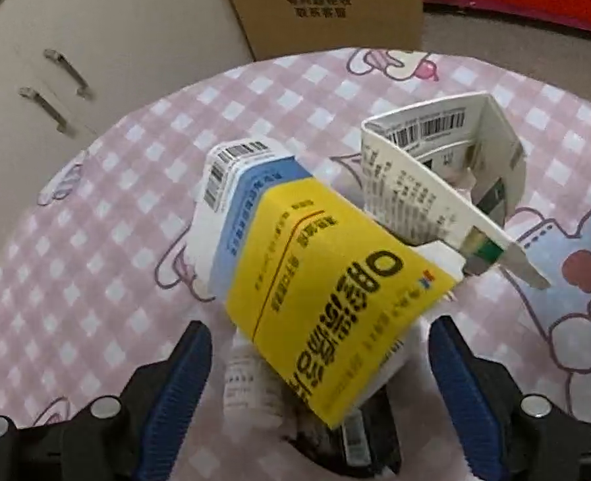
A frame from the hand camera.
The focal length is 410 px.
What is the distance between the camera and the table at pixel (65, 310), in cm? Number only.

20.8

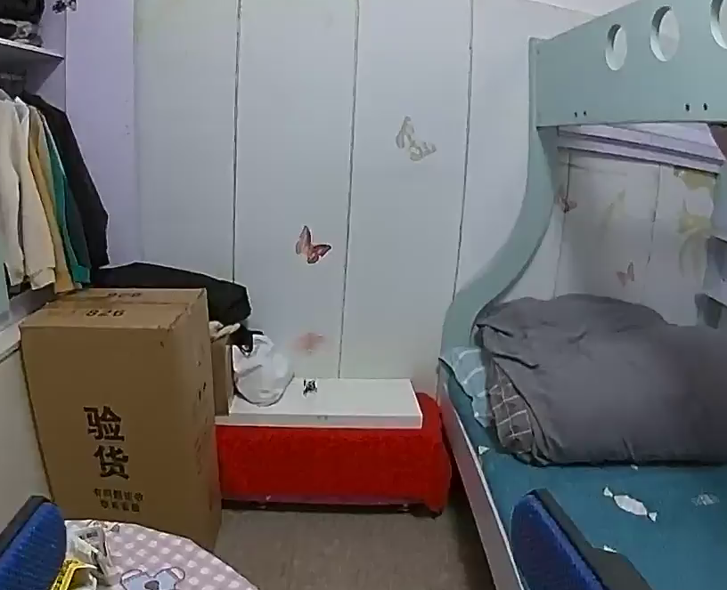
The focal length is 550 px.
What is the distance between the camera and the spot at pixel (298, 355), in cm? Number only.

202.0

